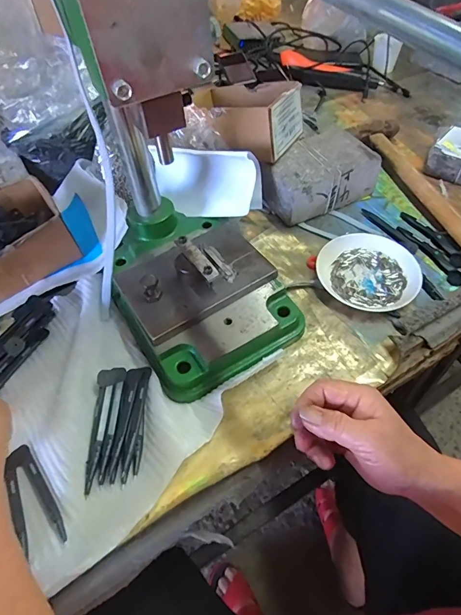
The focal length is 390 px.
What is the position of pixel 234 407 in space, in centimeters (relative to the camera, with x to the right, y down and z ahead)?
(0.4, 9.6, 38.1)

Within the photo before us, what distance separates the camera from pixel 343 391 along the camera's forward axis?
0.308 meters

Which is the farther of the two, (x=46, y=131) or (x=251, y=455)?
(x=46, y=131)

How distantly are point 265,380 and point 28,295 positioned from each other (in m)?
0.290

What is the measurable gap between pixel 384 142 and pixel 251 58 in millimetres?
429

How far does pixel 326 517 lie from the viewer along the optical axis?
77.1 cm

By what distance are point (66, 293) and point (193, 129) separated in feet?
0.860

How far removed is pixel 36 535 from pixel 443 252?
508 mm

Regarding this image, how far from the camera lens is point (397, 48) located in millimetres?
736

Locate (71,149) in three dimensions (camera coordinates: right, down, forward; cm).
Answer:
(-21.9, -21.9, 53.4)

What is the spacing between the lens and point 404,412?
516 mm

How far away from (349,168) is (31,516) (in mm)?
504

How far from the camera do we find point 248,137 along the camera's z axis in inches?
19.44

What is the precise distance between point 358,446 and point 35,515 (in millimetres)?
266

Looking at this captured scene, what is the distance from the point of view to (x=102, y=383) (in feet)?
1.272

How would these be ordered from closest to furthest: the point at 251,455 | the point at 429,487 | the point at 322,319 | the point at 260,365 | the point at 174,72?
the point at 174,72 → the point at 429,487 → the point at 251,455 → the point at 260,365 → the point at 322,319

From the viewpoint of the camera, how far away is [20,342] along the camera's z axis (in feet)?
1.387

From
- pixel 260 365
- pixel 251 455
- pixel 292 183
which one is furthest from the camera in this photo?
pixel 292 183

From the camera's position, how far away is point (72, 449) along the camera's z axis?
0.357 metres

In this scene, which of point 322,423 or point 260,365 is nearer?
point 322,423

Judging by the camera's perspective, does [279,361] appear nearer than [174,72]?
No

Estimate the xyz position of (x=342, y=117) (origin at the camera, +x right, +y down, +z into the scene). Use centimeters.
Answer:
(20.8, -35.2, 69.3)

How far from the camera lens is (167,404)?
378 mm
